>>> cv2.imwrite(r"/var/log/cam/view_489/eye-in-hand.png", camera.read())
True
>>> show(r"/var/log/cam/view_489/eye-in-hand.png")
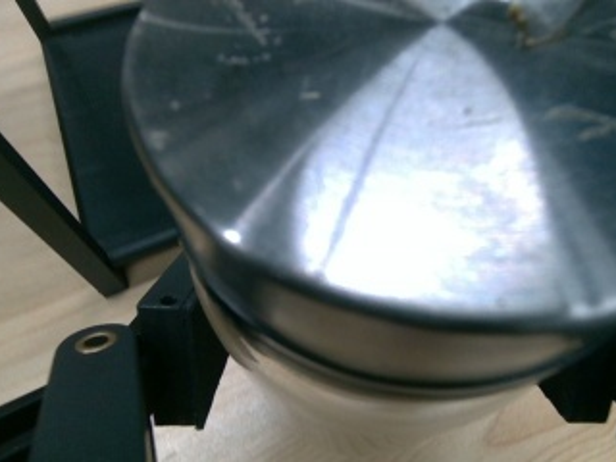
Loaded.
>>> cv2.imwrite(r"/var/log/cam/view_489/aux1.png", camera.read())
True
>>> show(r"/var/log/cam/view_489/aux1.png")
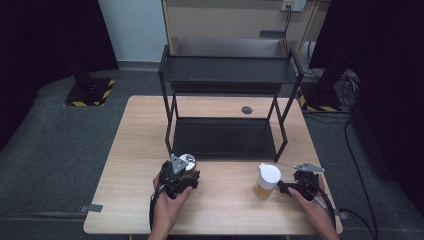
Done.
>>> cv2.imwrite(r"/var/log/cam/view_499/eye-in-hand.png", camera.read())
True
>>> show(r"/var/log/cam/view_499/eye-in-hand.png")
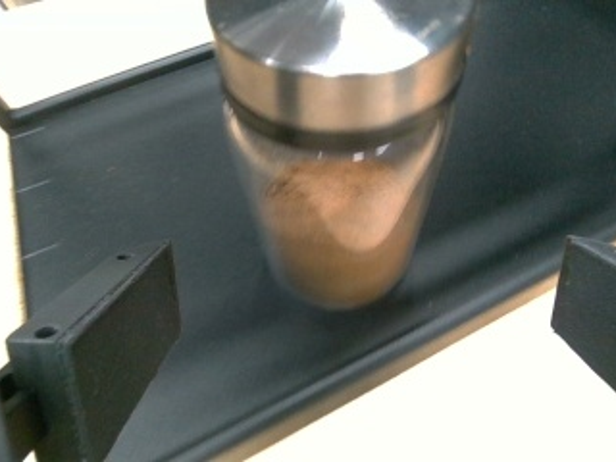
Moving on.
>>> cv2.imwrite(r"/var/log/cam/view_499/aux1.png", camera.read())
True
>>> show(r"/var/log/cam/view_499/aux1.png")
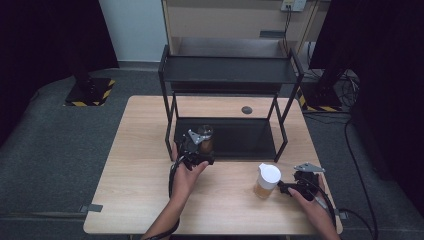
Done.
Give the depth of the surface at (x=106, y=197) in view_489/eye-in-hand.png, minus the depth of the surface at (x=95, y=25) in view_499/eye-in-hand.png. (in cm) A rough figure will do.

-15

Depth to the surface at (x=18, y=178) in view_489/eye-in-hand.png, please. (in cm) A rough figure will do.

9

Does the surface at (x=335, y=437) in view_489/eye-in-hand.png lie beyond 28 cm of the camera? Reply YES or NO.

NO.

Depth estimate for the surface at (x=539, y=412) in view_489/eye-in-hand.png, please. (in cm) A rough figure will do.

12

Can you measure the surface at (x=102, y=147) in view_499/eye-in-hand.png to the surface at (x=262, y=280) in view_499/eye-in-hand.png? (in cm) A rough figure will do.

12

